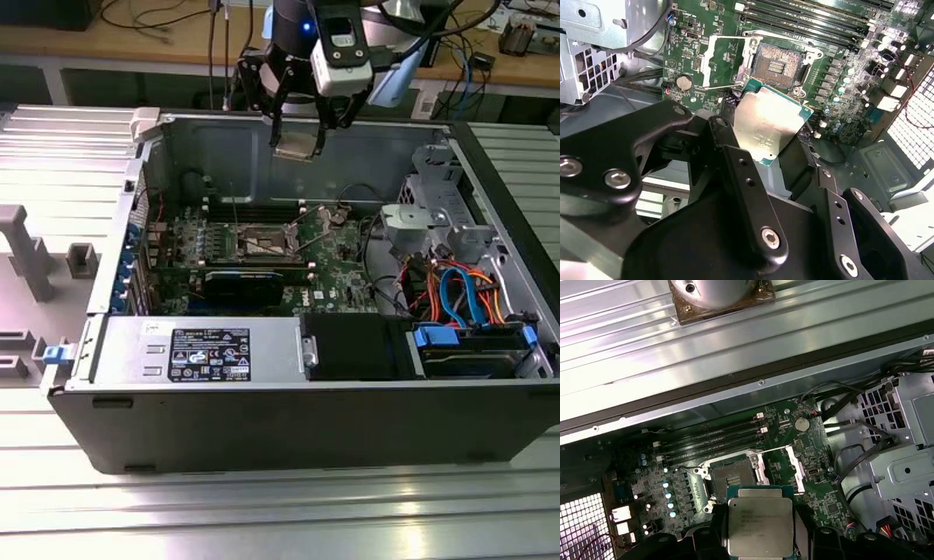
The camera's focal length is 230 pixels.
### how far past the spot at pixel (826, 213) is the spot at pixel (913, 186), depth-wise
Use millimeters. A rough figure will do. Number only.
150

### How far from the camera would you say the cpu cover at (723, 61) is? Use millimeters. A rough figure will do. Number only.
296

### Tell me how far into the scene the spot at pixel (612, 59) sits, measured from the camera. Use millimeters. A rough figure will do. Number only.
293

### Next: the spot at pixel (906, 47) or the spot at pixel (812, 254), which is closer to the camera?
spot at pixel (812, 254)

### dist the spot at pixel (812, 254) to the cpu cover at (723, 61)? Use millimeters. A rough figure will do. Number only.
266

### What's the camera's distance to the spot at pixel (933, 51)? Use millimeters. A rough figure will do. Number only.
255

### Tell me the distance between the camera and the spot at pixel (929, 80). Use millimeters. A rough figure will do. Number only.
257

